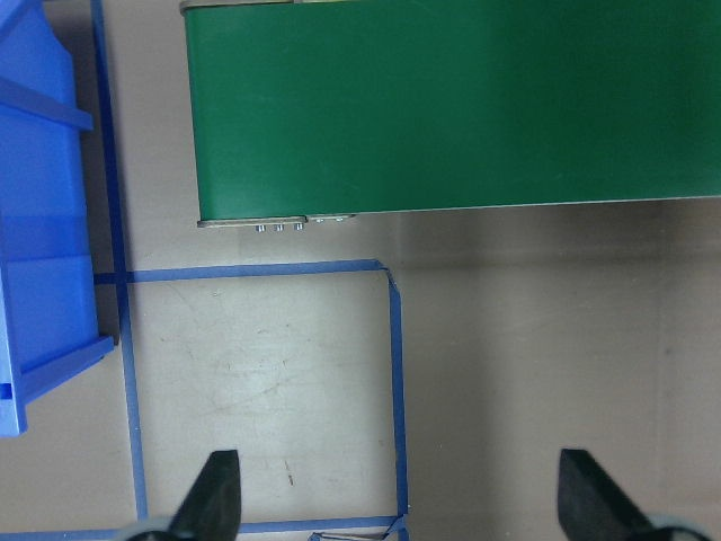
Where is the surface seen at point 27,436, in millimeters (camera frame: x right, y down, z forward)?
(-305, 149, 472)

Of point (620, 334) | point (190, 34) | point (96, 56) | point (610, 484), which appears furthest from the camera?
point (620, 334)

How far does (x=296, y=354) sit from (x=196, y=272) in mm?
114

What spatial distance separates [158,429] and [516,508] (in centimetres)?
33.8

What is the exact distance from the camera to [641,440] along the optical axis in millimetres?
481

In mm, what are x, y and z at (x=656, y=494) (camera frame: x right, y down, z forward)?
(274, 207, 487)

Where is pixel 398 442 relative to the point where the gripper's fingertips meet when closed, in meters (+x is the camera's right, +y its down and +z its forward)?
(0.019, 0.098, 0.318)

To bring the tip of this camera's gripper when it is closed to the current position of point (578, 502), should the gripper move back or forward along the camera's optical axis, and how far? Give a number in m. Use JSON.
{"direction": "back", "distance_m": 0.028}

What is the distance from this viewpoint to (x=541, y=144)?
38.3cm

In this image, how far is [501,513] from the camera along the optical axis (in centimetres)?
48.7

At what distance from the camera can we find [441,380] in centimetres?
47.3

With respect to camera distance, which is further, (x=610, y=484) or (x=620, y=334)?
(x=620, y=334)

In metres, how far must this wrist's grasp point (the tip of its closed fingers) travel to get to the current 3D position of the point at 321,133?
0.275

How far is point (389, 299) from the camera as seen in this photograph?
0.464 meters

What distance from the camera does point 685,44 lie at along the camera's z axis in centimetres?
37.9

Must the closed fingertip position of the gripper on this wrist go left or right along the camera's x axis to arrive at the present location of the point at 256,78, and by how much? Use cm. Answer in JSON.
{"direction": "left", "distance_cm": 9.0}

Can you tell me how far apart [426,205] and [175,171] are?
22.2 cm

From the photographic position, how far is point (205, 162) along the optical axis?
1.254 feet

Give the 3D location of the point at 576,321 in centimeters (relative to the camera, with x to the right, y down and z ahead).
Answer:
(19.1, 4.4, 46.9)

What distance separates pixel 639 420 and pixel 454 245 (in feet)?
0.778

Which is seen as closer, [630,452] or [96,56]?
[96,56]

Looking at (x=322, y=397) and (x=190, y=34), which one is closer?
(x=190, y=34)

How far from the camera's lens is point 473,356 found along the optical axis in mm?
471

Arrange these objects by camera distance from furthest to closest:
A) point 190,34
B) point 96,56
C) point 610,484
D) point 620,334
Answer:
point 620,334
point 96,56
point 190,34
point 610,484

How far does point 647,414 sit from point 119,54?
0.563 meters

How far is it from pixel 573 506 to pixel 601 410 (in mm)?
386

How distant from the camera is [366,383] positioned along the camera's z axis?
47.2 cm
